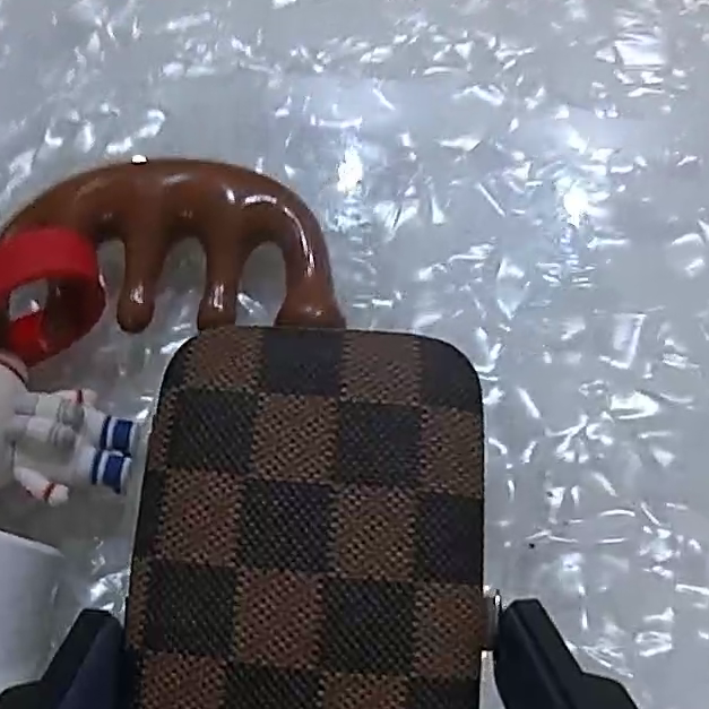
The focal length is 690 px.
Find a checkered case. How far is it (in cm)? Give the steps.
Pixel: (304, 613)
Edges: (128, 610), (484, 638)
Apparent span = sqrt((484 - 128)^2 + (638 - 610)^2) = 357 px
Physical span: about 6.2 cm
Depth = focal length * physical span / apparent span = 690 * 6.2 / 357 = 12.0 cm
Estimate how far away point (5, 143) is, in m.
0.230
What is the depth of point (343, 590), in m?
0.118
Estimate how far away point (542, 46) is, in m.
0.230
